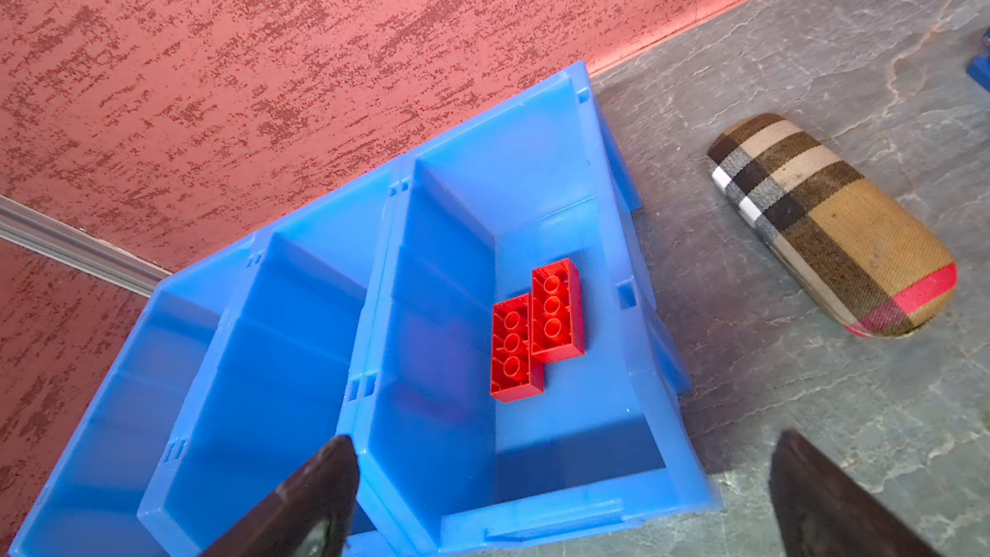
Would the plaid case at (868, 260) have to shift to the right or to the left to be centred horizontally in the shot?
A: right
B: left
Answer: B
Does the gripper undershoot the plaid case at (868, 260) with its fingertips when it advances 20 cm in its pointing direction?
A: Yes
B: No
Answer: B
